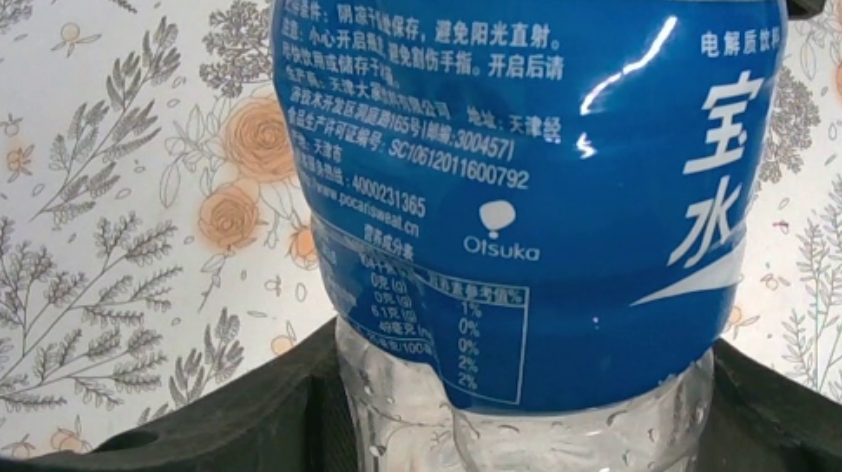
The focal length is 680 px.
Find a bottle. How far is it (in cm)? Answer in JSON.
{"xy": [528, 19], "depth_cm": 6.0}
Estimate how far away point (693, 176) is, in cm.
6.9
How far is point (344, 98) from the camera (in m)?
0.072
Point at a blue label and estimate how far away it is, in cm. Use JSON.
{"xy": [528, 162], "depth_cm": 6.4}
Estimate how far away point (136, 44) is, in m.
0.321
